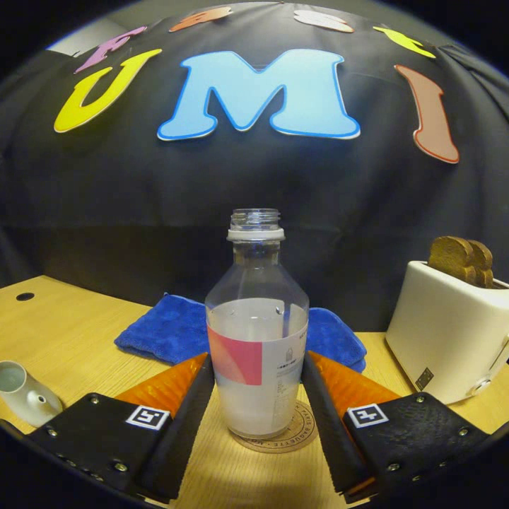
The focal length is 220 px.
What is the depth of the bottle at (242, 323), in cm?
11.2
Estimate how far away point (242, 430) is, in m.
0.121
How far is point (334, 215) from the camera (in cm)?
33.7
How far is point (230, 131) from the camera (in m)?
0.316
